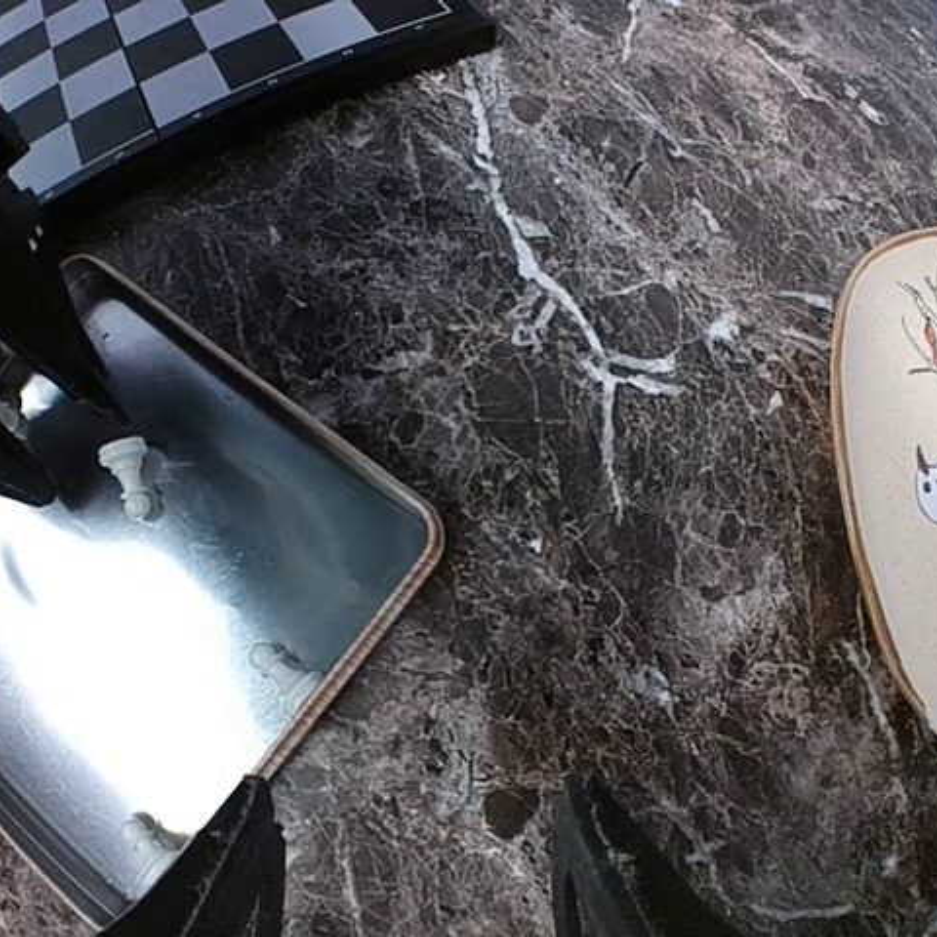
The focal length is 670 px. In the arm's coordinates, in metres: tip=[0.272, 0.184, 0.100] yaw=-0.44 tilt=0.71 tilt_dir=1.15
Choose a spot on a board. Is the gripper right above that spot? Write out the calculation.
Board: pixel (102, 82)
Going straight down, the gripper lands at: (424, 734)
Gap right in the image ≈ -0.133 m
Gap up in the image ≈ 0.246 m
Image right, in the arm's axes = (cos(yaw), sin(yaw)) = (cos(-0.44), sin(-0.44)) = (0.905, -0.426)
Image up, in the arm's axes = (-sin(yaw), cos(yaw)) = (0.426, 0.905)
Move = gap right * image right + gap up * image up = -0.133 * (0.905, -0.426) + 0.246 * (0.426, 0.905) = (-0.016, 0.279) m
Target = tip + move = (0.272, 0.184) + (-0.016, 0.279) = (0.256, 0.463) m
Length of the move = sqrt((-0.016)^2 + 0.279^2) = 0.279 m
Lined up (within 0.02 m)? 0.279 >= 0.02, so no
